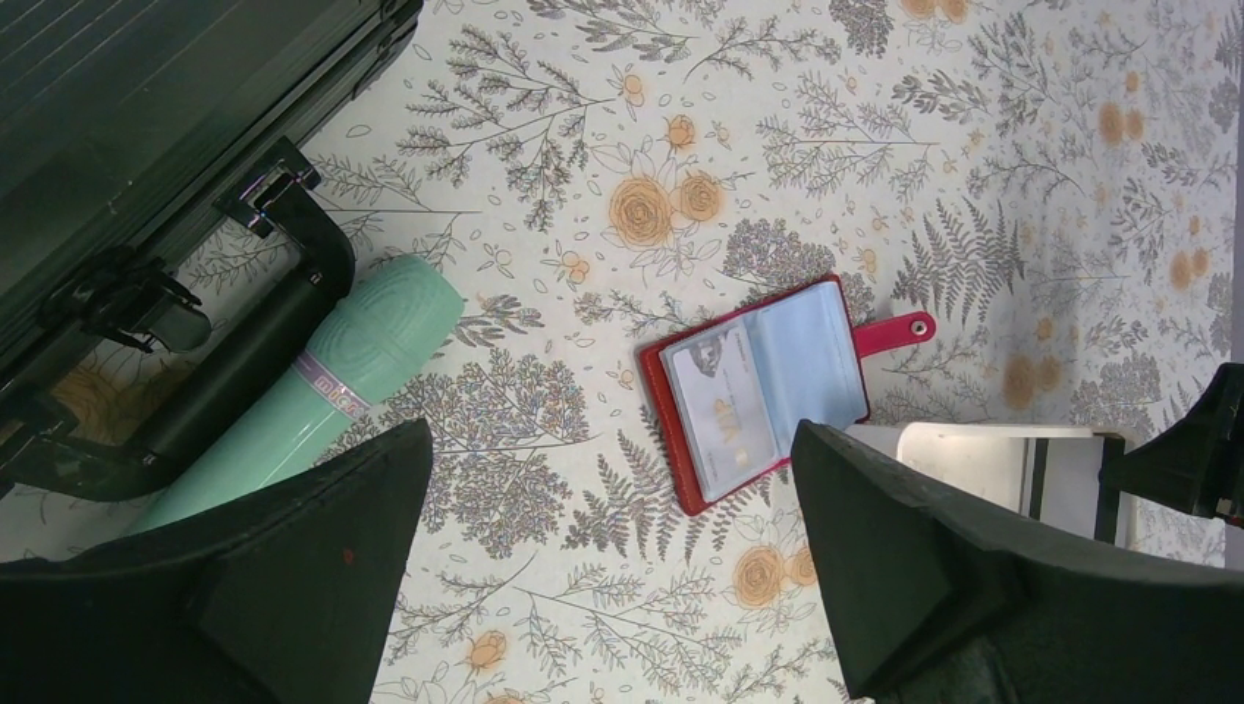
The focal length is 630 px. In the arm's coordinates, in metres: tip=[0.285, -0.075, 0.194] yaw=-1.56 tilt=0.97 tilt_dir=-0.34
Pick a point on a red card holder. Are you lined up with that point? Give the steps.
Red card holder: at (892, 333)
Where the gripper would land, going straight down: (455, 400)
Error right in the picture ≈ 0.288 m
Error up in the picture ≈ 0.040 m
Picture right, in the arm's axes = (cos(yaw), sin(yaw)) = (cos(-1.56), sin(-1.56)) = (0.011, -1.000)
Picture up, in the arm's axes = (-sin(yaw), cos(yaw)) = (1.000, 0.011)
Move = error right × picture right + error up × picture up = 0.288 × (0.011, -1.000) + 0.040 × (1.000, 0.011) = (0.043, -0.288) m
Goal = tip + move = (0.285, -0.075) + (0.043, -0.288) = (0.328, -0.363) m
Distance to move = √(0.043² + (-0.288)²) = 0.291 m
Lined up (within 0.02 m)? 0.291 ≥ 0.02, so no
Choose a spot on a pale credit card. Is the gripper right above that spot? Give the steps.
Pale credit card: at (710, 365)
Where the gripper would land, going straight down: (455, 400)
Error right in the picture ≈ 0.144 m
Error up in the picture ≈ 0.017 m
Picture right, in the arm's axes = (cos(yaw), sin(yaw)) = (cos(-1.56), sin(-1.56)) = (0.011, -1.000)
Picture up, in the arm's axes = (-sin(yaw), cos(yaw)) = (1.000, 0.011)
Move = error right × picture right + error up × picture up = 0.144 × (0.011, -1.000) + 0.017 × (1.000, 0.011) = (0.019, -0.144) m
Goal = tip + move = (0.285, -0.075) + (0.019, -0.144) = (0.304, -0.219) m
Distance to move = √(0.019² + (-0.144)²) = 0.145 m
Lined up (within 0.02 m)? 0.145 ≥ 0.02, so no
